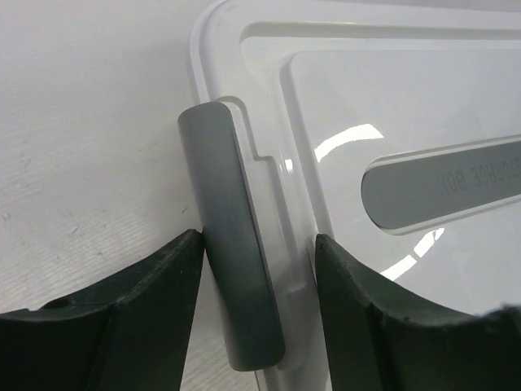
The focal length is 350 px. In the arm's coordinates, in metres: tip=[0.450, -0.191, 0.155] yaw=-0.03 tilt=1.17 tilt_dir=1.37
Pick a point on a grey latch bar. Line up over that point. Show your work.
Grey latch bar: at (212, 163)
Spot straight below the gripper: (257, 239)
Gap right in the image ≈ -0.024 m
Gap up in the image ≈ 0.026 m
Image right, in the arm's axes = (cos(yaw), sin(yaw)) = (cos(-0.03), sin(-0.03)) = (1.000, -0.030)
Image up, in the arm's axes = (-sin(yaw), cos(yaw)) = (0.030, 1.000)
Move = gap right * image right + gap up * image up = -0.024 * (1.000, -0.030) + 0.026 * (0.030, 1.000) = (-0.023, 0.027) m
Target = tip + move = (0.450, -0.191) + (-0.023, 0.027) = (0.427, -0.164) m
Distance to move = sqrt((-0.023)^2 + 0.027^2) = 0.035 m
Lined up before the move (within 0.02 m)? 0.035 >= 0.02, so no
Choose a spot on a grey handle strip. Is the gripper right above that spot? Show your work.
Grey handle strip: at (233, 236)
Spot straight below the gripper: (257, 239)
Gap right in the image ≈ -0.014 m
Gap up in the image ≈ -0.001 m
Image right, in the arm's axes = (cos(yaw), sin(yaw)) = (cos(-0.03), sin(-0.03)) = (1.000, -0.030)
Image up, in the arm's axes = (-sin(yaw), cos(yaw)) = (0.030, 1.000)
Move = gap right * image right + gap up * image up = -0.014 * (1.000, -0.030) + (-0.001) * (0.030, 1.000) = (-0.014, -0.001) m
Target = tip + move = (0.450, -0.191) + (-0.014, -0.001) = (0.436, -0.192) m
Distance to move = sqrt((-0.014)^2 + (-0.001)^2) = 0.014 m
Lined up (within 0.02 m)? 0.014 < 0.02, so yes
